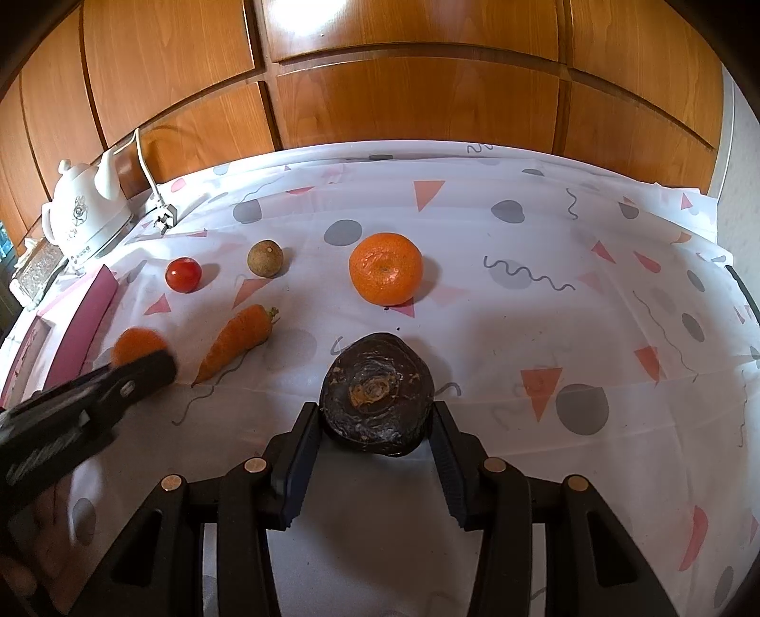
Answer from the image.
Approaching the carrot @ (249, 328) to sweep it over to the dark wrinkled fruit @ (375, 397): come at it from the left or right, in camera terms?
left
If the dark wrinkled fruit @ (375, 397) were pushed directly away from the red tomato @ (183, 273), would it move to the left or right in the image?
right
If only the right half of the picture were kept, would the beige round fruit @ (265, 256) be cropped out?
yes
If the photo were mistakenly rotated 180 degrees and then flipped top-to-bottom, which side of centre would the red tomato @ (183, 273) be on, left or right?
right
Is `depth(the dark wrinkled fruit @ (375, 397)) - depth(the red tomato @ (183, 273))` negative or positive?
negative
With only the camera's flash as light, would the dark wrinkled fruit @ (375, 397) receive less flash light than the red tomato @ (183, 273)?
no
